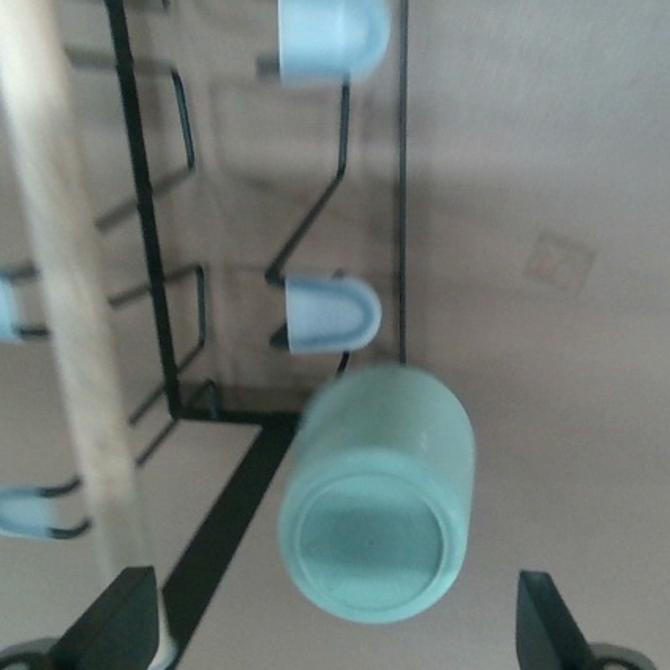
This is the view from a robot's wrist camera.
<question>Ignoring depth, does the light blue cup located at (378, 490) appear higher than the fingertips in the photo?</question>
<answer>yes</answer>
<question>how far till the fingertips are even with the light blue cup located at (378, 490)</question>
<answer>20 millimeters</answer>
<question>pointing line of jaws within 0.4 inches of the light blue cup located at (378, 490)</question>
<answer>no</answer>
